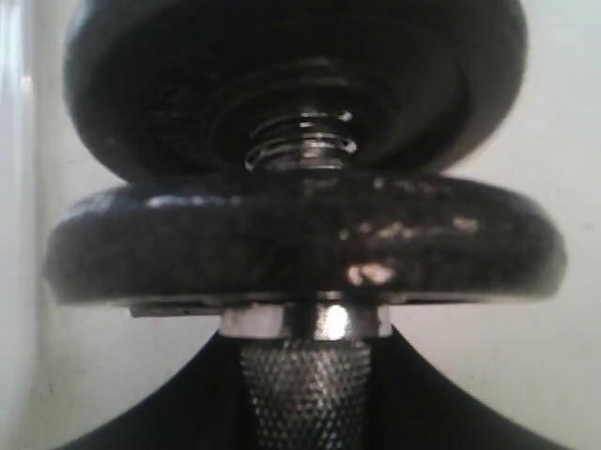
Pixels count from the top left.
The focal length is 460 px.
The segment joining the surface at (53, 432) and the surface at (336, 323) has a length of 5.5 in.
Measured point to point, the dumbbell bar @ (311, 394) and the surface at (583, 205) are 7.4 in apart.
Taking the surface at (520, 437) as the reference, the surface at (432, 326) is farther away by 4.8 in.
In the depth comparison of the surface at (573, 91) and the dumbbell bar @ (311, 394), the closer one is the dumbbell bar @ (311, 394).
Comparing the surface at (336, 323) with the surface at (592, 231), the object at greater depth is the surface at (592, 231).
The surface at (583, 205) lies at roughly 8.2 in from the camera.
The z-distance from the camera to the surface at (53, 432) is 6.3 in.
